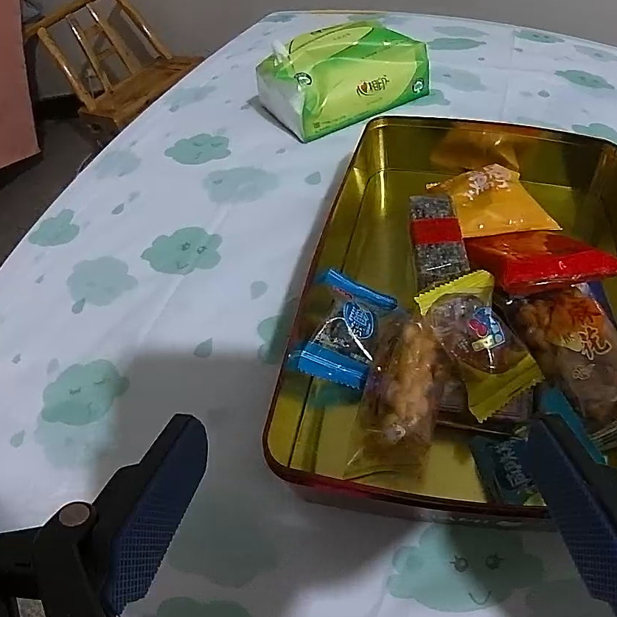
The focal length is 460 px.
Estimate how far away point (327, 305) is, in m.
0.227
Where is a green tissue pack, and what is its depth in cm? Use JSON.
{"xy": [338, 76], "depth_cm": 34.3}
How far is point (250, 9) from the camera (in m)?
1.219
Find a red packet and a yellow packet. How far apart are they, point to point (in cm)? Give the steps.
Red packet: at (526, 262), depth: about 20.7 cm
Yellow packet: at (494, 365), depth: about 18.4 cm
Offset across the image: about 5.1 cm
Depth offset = 20.7 - 18.4 = 2.3 cm
Distance = sqrt(offset across the image^2 + depth offset^2) = sqrt(5.1^2 + 2.3^2) = 5.6 cm
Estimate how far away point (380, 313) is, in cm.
23.5
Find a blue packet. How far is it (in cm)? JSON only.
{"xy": [342, 346], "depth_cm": 21.7}
